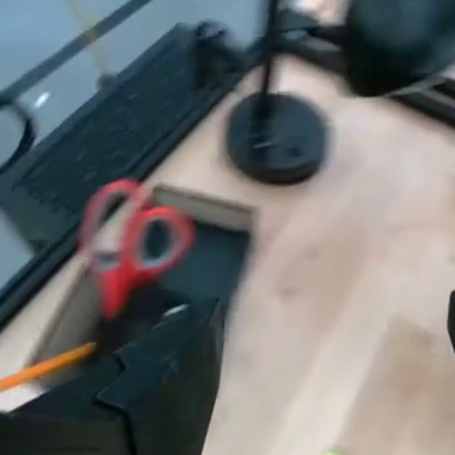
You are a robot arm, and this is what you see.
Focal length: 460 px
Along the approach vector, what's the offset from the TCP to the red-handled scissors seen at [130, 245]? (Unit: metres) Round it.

0.23 metres

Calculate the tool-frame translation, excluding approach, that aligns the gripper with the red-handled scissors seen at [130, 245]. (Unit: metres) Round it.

Left by 0.13 metres and down by 0.08 metres

